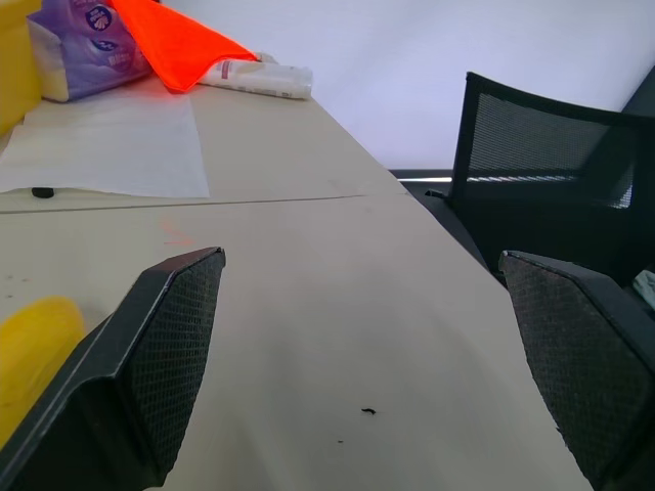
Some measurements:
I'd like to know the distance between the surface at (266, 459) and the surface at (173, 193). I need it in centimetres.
20.3 centimeters
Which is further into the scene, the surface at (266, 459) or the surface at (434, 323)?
the surface at (434, 323)
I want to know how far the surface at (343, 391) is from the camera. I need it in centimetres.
16.0 centimeters
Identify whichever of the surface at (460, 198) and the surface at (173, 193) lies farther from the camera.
the surface at (460, 198)
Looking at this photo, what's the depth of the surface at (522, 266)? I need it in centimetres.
9.2 centimeters
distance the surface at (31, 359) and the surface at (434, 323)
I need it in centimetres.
17.2 centimeters
